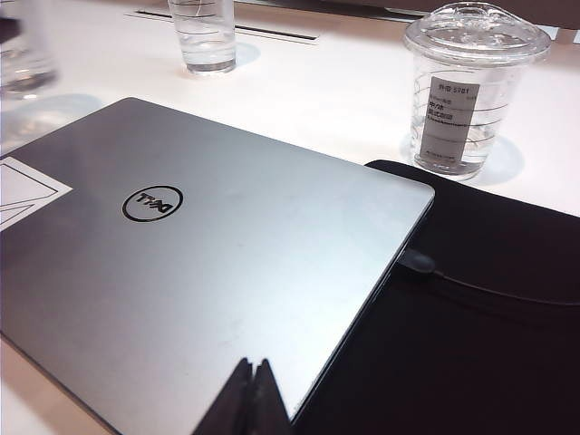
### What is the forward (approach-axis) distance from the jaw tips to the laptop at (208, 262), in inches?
5.0

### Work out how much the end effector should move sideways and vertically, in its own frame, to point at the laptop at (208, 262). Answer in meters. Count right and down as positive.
(-0.044, 0.067)

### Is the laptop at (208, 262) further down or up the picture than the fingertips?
up

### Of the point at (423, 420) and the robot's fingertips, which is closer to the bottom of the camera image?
the point at (423, 420)

